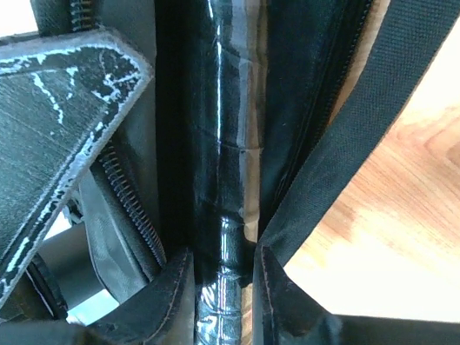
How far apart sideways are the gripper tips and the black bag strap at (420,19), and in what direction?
2.3 in to the right

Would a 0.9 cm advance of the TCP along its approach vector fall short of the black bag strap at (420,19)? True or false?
true

